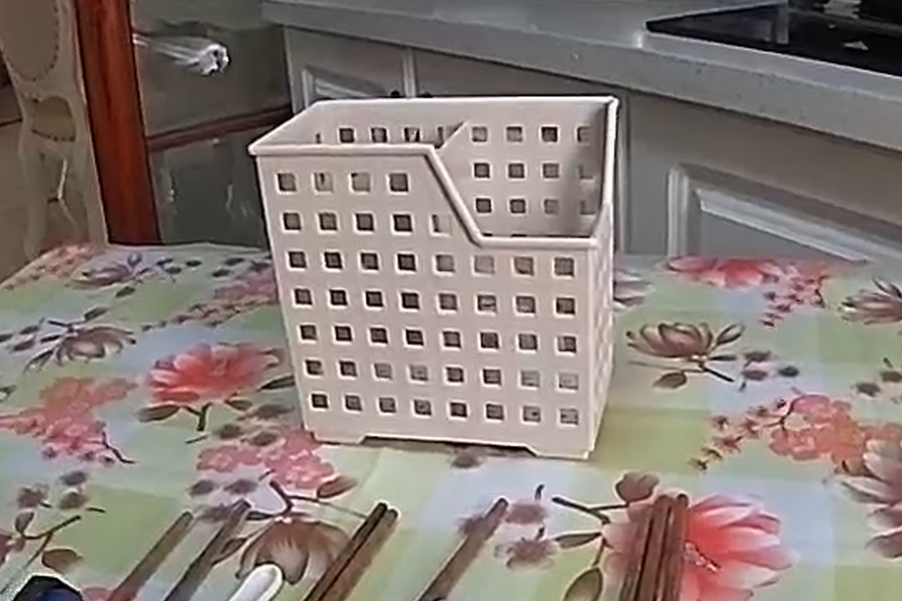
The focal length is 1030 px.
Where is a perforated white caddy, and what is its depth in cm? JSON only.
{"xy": [438, 240], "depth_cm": 42.8}
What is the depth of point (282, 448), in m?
0.486
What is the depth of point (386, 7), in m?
1.274
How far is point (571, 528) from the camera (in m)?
0.418
